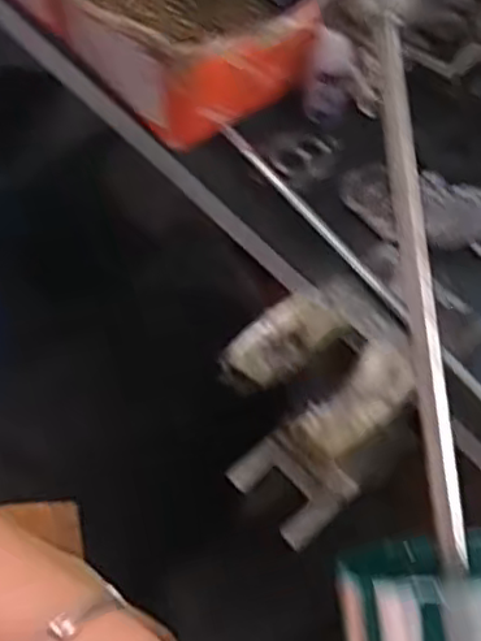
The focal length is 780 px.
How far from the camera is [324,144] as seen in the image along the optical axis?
485 mm

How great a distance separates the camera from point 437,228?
44.5 cm

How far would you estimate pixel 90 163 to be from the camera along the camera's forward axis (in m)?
0.937

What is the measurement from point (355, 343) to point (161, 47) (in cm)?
18.8

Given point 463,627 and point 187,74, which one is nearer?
point 463,627

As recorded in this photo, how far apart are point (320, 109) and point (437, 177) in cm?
8.6

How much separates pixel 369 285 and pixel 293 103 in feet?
0.458

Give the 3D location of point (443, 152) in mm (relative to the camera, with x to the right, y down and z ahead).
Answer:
(128, -106, 479)

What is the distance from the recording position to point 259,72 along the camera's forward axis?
44.8 centimetres

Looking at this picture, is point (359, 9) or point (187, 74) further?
point (187, 74)

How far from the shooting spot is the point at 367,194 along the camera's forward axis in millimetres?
459

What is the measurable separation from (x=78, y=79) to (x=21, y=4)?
0.058 m

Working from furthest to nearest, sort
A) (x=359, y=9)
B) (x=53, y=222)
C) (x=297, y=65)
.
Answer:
1. (x=53, y=222)
2. (x=297, y=65)
3. (x=359, y=9)

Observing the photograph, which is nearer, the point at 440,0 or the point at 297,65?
the point at 297,65

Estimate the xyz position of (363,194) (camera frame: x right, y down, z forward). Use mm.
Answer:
(74, -76, 460)

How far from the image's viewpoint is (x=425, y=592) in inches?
7.56

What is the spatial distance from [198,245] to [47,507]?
1.857ft

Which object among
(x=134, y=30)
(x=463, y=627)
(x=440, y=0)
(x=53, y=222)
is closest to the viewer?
(x=463, y=627)

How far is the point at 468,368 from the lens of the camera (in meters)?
0.400

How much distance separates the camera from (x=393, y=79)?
231 millimetres

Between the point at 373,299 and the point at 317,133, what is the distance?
0.128 metres

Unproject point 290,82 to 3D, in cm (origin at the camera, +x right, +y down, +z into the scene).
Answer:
(3.1, -14.6, 47.0)

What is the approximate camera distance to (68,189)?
3.112 ft
